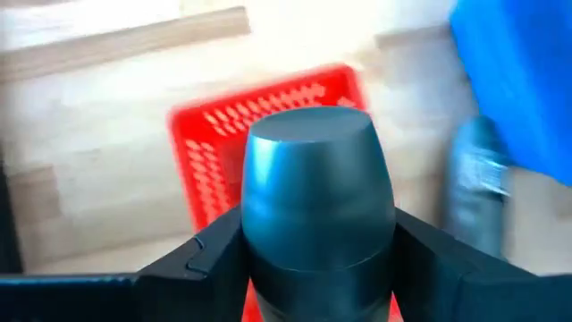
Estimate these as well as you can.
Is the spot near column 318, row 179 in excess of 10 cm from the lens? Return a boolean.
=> false
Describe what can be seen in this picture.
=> A black gripper holds a dark, rounded, bluish-grey object above a red basket on a light wood-look surface, with a bright blue object and a blurry grey-blue item off to the right.
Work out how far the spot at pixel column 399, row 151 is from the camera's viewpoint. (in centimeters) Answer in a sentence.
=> Relative to the camera, the spot at pixel column 399, row 151 sits at a depth of 23.4 cm.
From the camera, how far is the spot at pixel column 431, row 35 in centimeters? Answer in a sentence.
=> The estimated depth of the spot at pixel column 431, row 35 from the camera is 23.8 cm.
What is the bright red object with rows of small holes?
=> It is a red plastic basket.
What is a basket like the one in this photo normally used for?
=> It is normally used for holding and organizing small items.
